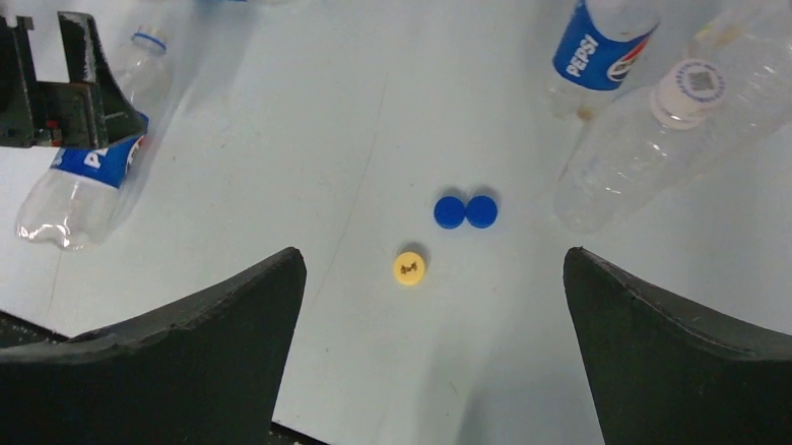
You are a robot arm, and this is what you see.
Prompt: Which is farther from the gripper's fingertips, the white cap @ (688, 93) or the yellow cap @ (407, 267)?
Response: yellow cap

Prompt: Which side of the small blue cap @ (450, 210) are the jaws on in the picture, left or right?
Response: left

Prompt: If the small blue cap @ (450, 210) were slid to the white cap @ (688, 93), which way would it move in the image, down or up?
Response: up

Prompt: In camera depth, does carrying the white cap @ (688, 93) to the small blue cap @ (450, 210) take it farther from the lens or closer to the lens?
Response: farther

